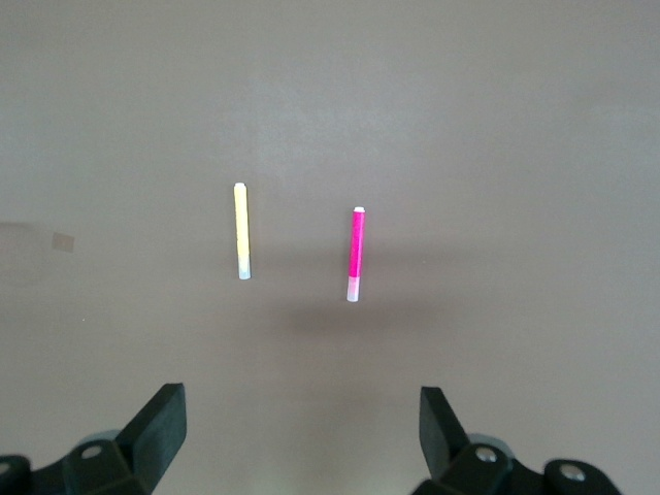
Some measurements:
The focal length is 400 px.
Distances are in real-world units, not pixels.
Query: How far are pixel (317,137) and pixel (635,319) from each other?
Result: Around 52.9 cm, point to point.
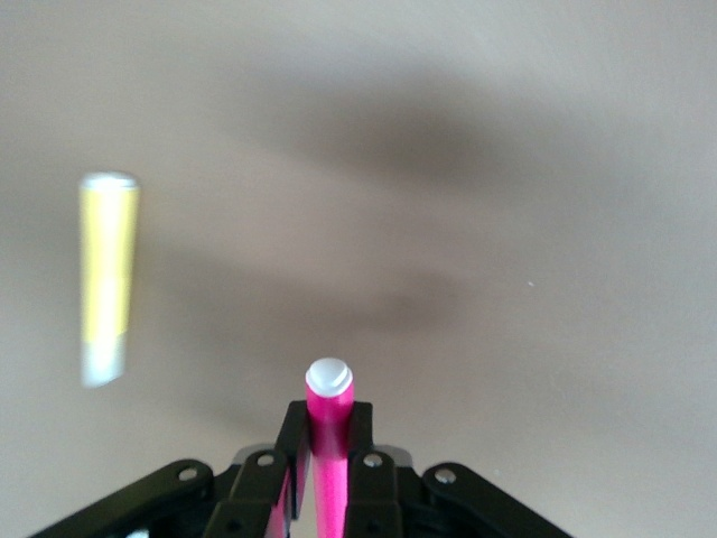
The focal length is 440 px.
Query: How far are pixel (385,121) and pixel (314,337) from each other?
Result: Around 12.3 cm, point to point.
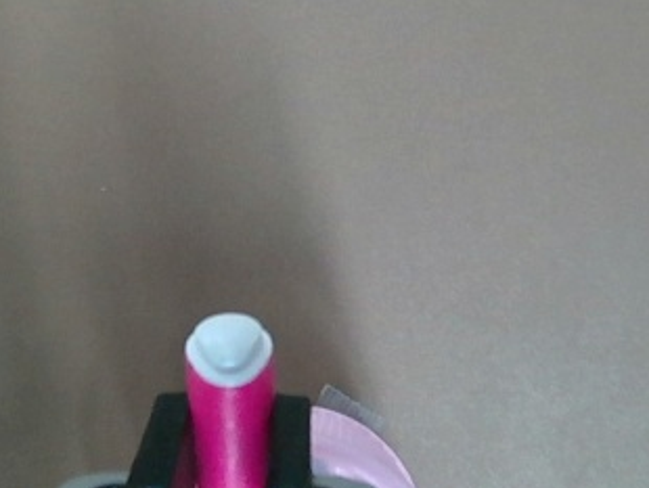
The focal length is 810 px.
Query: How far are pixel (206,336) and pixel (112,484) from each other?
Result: Around 3.0 cm, point to point.
